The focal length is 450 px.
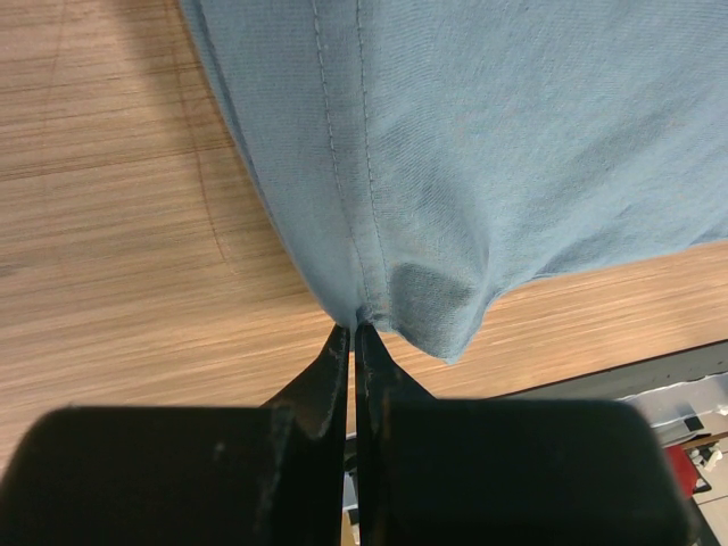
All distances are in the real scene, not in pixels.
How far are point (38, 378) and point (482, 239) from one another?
155mm

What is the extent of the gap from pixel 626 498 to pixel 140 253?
11.1cm

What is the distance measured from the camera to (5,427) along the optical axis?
176 millimetres

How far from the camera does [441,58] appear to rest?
0.08m

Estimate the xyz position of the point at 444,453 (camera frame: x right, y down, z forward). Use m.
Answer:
(0.006, 0.013, 0.032)

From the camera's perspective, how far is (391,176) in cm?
10.6

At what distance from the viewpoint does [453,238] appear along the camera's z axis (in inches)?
5.15

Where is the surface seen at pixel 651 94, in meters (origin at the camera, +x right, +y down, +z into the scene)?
(0.069, -0.043, 0.106)

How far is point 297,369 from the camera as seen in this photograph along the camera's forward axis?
197 mm

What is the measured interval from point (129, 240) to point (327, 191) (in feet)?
0.16

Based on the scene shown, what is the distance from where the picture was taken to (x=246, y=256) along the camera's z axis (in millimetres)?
122

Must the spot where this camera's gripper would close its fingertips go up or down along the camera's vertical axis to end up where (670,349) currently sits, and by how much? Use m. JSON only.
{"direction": "down", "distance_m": 0.041}

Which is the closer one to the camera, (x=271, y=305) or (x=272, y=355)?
(x=271, y=305)

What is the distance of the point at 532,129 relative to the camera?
106 mm

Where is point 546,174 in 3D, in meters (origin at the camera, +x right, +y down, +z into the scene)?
(0.050, -0.028, 0.122)

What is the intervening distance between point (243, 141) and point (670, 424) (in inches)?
39.57

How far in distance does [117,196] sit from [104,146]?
0.044ft

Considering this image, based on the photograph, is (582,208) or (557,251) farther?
(557,251)

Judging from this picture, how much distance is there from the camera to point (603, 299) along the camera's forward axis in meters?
0.22

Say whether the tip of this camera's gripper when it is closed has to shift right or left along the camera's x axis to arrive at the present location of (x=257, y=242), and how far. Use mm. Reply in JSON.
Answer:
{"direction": "left", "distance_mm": 25}

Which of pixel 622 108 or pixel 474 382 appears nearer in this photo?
pixel 622 108

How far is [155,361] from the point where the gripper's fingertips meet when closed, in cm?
7.4

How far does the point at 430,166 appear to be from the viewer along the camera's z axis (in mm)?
107

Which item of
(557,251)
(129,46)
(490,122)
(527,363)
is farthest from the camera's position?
(527,363)

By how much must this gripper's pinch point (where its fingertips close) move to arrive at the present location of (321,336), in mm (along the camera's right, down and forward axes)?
(-14, 5, 26)

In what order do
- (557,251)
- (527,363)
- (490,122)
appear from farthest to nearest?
(527,363) > (557,251) > (490,122)
